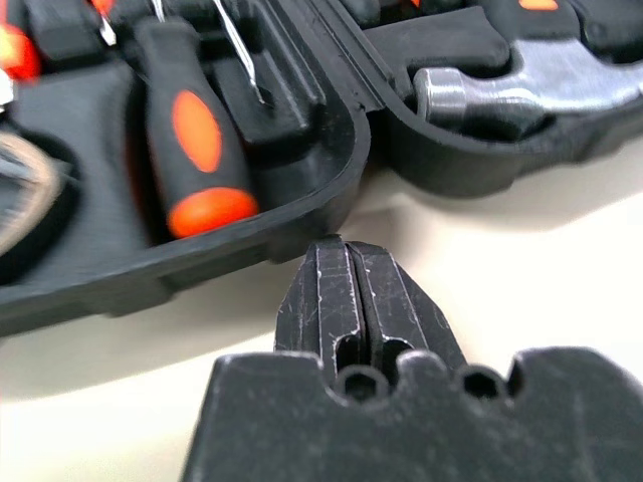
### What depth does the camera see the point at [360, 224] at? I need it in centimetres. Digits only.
13

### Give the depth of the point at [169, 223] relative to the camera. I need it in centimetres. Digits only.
10

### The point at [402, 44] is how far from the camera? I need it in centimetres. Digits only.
14

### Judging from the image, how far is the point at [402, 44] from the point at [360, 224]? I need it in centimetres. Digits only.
7

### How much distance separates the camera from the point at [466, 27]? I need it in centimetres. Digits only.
15

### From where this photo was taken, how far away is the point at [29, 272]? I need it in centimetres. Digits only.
9

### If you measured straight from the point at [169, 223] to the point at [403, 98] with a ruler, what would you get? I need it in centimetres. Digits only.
8

